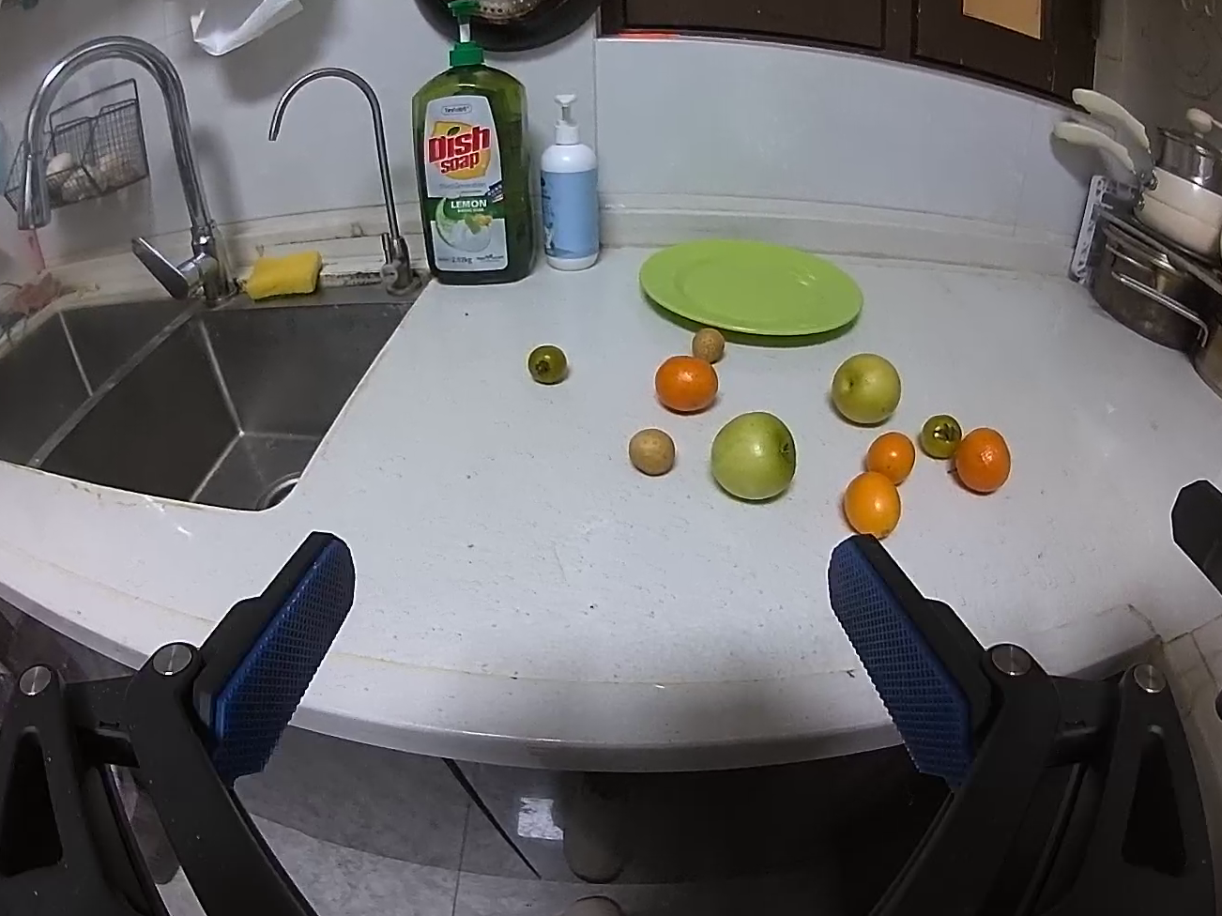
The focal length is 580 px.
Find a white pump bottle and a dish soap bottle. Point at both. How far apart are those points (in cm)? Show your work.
White pump bottle: pixel (569, 196), depth ≈ 57.2 cm
Dish soap bottle: pixel (470, 176), depth ≈ 52.9 cm
Gap across the image ≈ 9.5 cm
Depth gap = 57.2 - 52.9 = 4.3 cm
Total distance = sqrt(gap across the image^2 + depth gap^2) = sqrt(9.5^2 + 4.3^2) = 10.4 cm
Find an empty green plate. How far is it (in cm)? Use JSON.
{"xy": [750, 297], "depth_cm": 54.5}
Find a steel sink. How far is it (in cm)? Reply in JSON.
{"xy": [156, 397], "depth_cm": 55.1}
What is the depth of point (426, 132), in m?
0.508
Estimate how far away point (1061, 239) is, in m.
0.632
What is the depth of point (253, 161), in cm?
64.4
